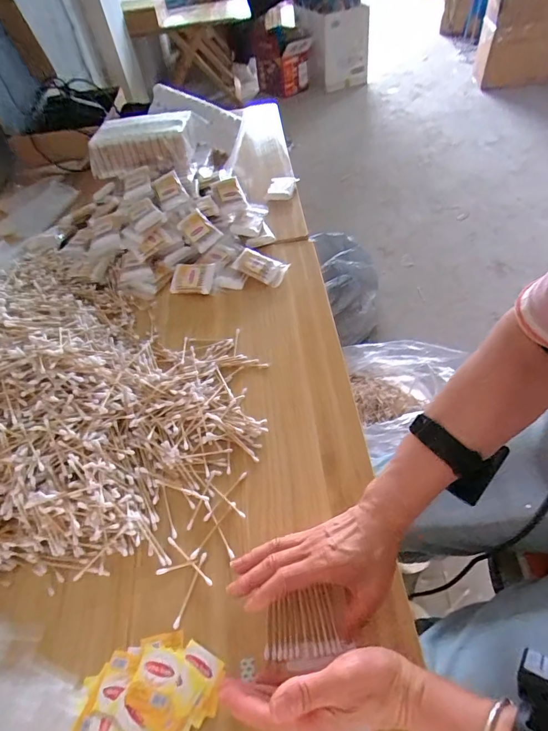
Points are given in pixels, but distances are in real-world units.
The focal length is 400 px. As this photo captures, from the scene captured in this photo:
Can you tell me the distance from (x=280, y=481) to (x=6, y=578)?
13.03 inches

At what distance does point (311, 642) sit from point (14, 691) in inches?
11.27

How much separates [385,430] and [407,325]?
2.404 ft

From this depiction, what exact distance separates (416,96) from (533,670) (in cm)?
279.4

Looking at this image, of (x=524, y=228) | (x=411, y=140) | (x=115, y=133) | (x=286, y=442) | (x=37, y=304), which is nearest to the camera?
(x=286, y=442)

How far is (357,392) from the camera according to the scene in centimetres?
106.7

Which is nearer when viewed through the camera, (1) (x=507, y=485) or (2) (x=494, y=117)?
(1) (x=507, y=485)

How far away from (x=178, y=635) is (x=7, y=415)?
0.330 meters

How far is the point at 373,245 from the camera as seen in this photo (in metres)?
1.636

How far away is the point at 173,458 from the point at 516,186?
195.5 centimetres

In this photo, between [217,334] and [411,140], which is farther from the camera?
[411,140]

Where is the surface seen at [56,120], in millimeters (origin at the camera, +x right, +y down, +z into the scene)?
(-686, -774, 1248)

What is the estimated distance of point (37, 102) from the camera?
116.7cm

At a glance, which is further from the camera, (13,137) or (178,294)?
(13,137)

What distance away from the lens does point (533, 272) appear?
1.476 metres

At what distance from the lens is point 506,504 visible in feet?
1.432

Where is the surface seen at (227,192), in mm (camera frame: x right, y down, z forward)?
(-103, -381, 874)

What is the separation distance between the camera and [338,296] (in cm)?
129.0

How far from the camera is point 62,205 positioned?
1052 mm

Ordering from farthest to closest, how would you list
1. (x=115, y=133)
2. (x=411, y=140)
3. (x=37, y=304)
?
(x=411, y=140), (x=115, y=133), (x=37, y=304)

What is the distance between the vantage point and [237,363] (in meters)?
0.631

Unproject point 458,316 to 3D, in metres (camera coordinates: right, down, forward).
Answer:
(0.652, -0.173, 1.396)

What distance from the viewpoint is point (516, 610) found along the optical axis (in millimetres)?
400
